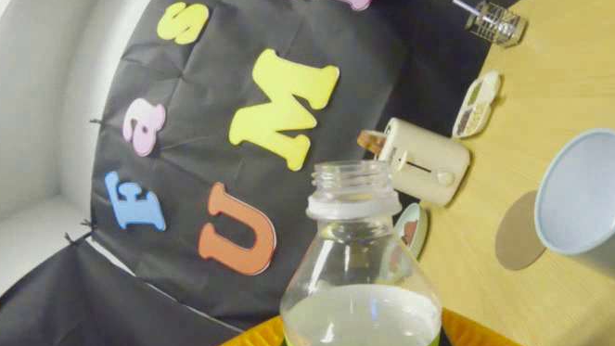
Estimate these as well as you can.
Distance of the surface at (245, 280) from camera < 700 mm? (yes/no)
no
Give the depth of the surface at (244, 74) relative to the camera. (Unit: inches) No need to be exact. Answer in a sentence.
From the viewpoint of this photo, the surface at (244, 74) is 34 in away.
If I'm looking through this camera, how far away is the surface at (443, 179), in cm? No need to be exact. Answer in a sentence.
From where the picture was taken, the surface at (443, 179) is about 45 cm away.
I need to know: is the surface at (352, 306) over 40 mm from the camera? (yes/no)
yes
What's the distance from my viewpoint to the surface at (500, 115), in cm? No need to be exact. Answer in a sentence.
Relative to the camera, the surface at (500, 115) sits at a depth of 40 cm.
